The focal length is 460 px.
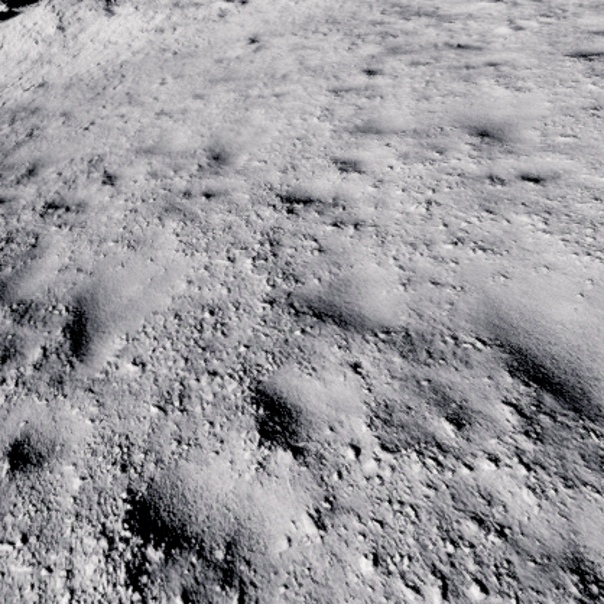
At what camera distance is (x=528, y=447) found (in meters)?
3.23

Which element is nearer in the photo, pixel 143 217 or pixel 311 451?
pixel 311 451

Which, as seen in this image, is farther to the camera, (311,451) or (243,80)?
(243,80)

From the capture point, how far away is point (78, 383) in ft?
13.4

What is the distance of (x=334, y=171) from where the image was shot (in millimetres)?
6467

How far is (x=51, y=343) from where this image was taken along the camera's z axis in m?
4.53

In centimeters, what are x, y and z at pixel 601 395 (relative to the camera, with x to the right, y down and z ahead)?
(197, 59, 344)

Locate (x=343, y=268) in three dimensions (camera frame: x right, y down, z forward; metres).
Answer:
(0.40, -0.37, 4.83)

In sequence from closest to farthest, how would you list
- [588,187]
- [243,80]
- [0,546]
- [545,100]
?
[0,546] < [588,187] < [545,100] < [243,80]

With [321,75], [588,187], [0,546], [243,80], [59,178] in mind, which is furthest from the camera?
[243,80]

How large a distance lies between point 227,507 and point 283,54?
12004mm

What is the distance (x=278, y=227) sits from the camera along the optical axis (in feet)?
18.4

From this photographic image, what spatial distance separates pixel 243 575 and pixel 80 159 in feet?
27.3

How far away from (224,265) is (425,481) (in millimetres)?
3000

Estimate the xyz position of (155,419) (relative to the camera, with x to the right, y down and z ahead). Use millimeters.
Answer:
(-1173, 915, 3691)

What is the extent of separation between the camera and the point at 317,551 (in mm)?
2893

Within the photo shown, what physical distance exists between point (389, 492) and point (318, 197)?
12.7 ft

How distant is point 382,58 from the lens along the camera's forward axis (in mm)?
9984

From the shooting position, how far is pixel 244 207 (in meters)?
6.10

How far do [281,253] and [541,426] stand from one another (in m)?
2.89

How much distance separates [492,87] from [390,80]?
200cm

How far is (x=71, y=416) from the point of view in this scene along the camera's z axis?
3.81 m

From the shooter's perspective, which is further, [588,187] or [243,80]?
[243,80]
